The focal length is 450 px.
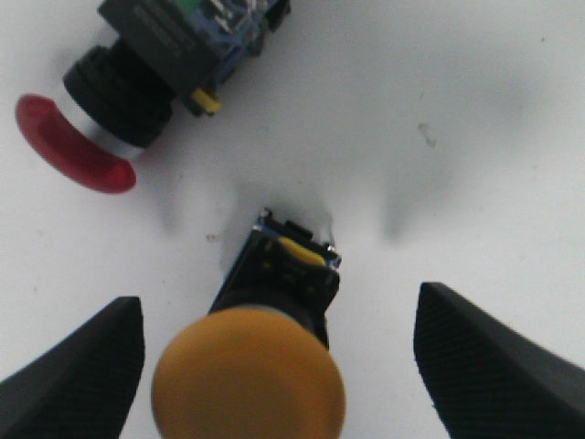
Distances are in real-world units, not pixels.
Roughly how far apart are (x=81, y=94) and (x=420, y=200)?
112mm

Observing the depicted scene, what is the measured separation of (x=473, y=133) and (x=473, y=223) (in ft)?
0.105

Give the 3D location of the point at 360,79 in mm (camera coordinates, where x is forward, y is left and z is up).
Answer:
(149, -22, 40)

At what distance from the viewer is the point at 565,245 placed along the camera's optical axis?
6.23 inches

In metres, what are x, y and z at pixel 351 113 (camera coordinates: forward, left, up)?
(0.152, -0.020, 0.029)

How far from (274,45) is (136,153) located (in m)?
0.057

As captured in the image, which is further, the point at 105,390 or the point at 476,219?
the point at 476,219

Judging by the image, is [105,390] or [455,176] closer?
[105,390]

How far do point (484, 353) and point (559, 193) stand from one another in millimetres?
95

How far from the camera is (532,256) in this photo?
16.0cm

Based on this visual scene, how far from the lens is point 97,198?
0.165m

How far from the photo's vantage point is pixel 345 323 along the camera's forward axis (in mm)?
172

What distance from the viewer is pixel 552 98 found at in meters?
0.146

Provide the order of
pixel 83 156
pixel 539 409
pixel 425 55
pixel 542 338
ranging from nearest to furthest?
pixel 539 409 → pixel 83 156 → pixel 425 55 → pixel 542 338

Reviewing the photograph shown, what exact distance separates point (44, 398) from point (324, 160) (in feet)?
0.363

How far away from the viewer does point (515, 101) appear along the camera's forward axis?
0.482 ft

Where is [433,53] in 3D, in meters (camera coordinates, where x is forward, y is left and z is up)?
(0.146, -0.045, 0.047)

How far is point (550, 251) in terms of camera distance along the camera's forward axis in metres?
0.159

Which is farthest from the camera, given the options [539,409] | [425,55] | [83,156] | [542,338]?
[542,338]

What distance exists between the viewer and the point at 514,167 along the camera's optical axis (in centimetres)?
15.3

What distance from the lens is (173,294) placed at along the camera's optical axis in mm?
173

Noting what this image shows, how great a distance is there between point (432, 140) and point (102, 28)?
116 millimetres
